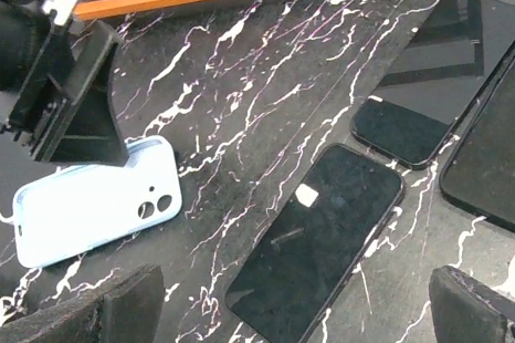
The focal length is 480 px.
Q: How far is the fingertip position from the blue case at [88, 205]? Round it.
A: Close to 33 centimeters.
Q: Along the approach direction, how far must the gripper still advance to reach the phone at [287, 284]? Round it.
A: That'd be 10 centimeters.
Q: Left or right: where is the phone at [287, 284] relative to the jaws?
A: Left, that's it.
